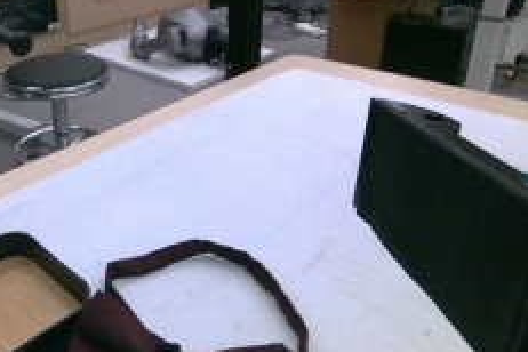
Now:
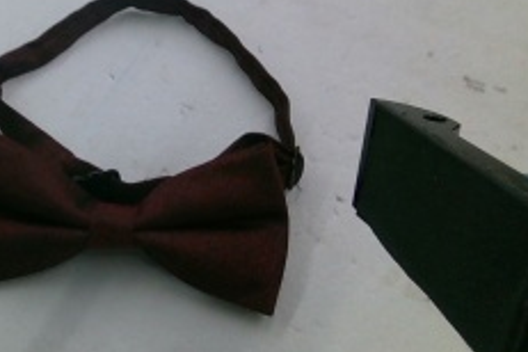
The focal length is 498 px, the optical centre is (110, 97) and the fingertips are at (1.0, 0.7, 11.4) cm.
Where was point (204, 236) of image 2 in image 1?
out of view
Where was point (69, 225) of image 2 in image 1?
out of view
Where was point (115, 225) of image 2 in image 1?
out of view
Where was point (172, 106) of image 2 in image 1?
[226, 321]
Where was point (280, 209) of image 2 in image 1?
out of view
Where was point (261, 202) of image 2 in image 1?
out of view
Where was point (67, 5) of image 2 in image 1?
[166, 240]
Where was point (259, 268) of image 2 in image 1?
out of view
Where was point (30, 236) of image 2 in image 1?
out of view
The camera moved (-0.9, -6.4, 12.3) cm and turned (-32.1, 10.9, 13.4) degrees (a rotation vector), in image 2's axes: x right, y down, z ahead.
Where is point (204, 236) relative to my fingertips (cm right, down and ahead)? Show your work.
Match in image 1: out of view, so can't triangulate
Estimated depth: about 17.0 cm
Right of the camera = (x - centre x) * depth / focal length = (204 - 110) * 17.0 / 498 = 3.2 cm
Down from the camera = (y - centre y) * depth / focal length = (236 - 97) * 17.0 / 498 = 4.7 cm
From the fingertips = (right, down, depth) - fingertips = (3.2, 4.7, 17.0) - (1.0, 0.7, 11.4) = (2.2, 4.0, 5.6) cm
Between the fingers? no
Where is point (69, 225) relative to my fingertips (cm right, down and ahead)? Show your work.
Match in image 1: out of view, so can't triangulate
Estimated depth: about 17.6 cm
Right of the camera = (x - centre x) * depth / focal length = (69 - 110) * 17.6 / 498 = -1.4 cm
Down from the camera = (y - centre y) * depth / focal length = (225 - 97) * 17.6 / 498 = 4.5 cm
From the fingertips = (right, down, depth) - fingertips = (-1.4, 4.5, 17.6) - (1.0, 0.7, 11.4) = (-2.4, 3.8, 6.2) cm
Between the fingers? no
